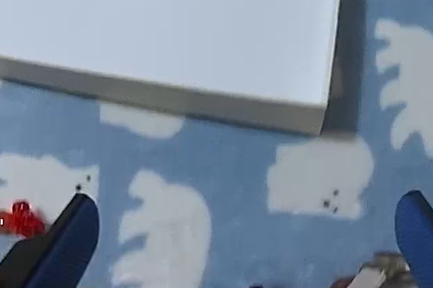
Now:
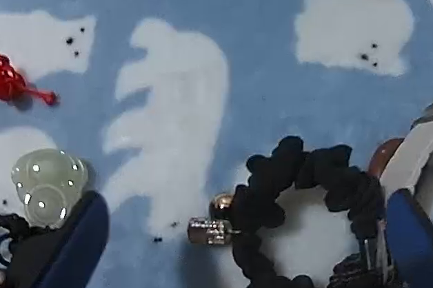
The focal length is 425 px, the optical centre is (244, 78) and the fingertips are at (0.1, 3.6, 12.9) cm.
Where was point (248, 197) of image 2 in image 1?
out of view
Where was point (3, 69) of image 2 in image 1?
[25, 212]
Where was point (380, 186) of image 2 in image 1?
out of view
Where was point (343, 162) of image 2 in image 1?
out of view
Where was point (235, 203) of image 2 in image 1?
out of view
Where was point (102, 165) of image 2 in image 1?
out of view
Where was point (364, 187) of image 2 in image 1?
out of view
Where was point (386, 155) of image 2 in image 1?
out of view
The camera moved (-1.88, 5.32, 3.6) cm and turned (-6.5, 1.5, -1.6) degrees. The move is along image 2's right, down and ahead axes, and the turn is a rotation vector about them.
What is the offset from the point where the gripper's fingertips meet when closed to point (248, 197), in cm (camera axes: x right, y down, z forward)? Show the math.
Same point in image 1: out of view, so can't triangulate
Depth ≈ 14.3 cm
Right of the camera = (x - centre x) × depth / focal length = (248 - 244) × 14.3 / 425 = 0.1 cm
Down from the camera = (y - centre y) × depth / focal length = (197 - 78) × 14.3 / 425 = 4.0 cm
Offset = (right, down, depth) - fingertips = (0.1, 4.0, 14.3) - (0.1, 3.6, 12.9) = (0.0, 0.4, 1.4) cm
Would closing now pinch that exact spot? maybe
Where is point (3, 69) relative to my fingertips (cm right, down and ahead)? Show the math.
Same point in image 1: (25, 212)
Lens distortion: too large to triangulate
Depth ≈ 17.5 cm
Right of the camera ≈ -11.2 cm
Down from the camera ≈ -0.4 cm
Offset = (right, down, depth) - fingertips = (-11.2, -0.4, 17.5) - (0.1, 3.6, 12.9) = (-11.3, -4.0, 4.6) cm
Would closing now pinch that exact spot? no
